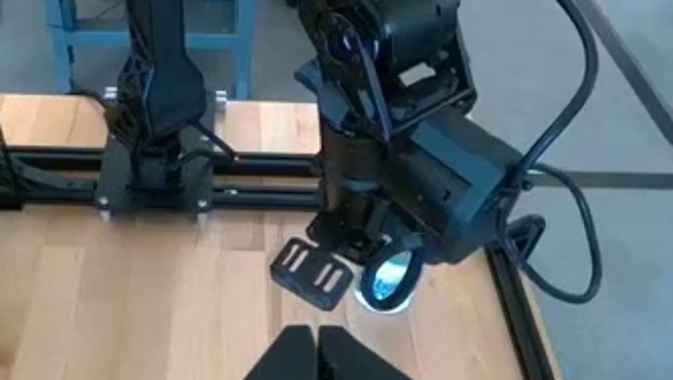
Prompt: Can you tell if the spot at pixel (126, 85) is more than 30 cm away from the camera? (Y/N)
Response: Y

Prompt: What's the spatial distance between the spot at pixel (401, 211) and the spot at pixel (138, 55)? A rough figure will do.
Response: About 30 cm

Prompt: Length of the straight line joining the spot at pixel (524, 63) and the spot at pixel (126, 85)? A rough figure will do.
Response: About 224 cm

